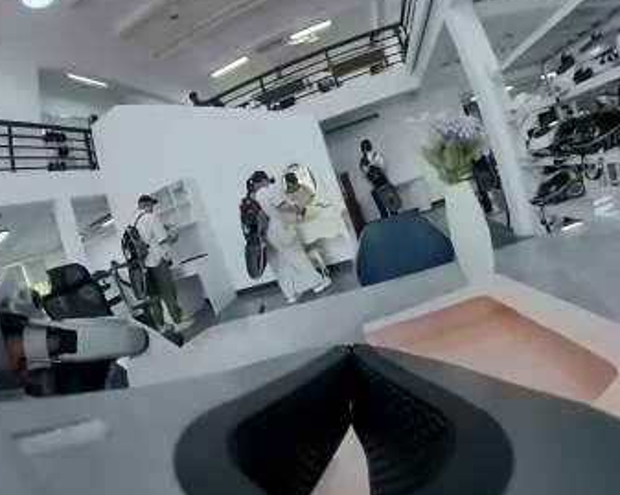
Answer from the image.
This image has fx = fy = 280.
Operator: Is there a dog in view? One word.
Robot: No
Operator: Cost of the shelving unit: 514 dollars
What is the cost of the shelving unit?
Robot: The shelving unit costs 514 dollars.
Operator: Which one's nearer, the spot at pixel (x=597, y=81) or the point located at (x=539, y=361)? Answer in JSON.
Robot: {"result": "point located at (x=539, y=361)"}
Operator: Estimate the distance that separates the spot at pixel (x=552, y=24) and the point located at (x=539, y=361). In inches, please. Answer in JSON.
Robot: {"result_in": 74.0}
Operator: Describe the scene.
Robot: A dark gripper points over a table in a bright, high-ceilinged room with white walls and a railed upper level. Several people wearing dark backpack-like gear stand in the background. Crowded shelves line the right side.
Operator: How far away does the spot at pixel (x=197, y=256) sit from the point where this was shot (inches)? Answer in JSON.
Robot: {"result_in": 158.0}
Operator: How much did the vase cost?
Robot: The photo doesn't show what the vase cost.
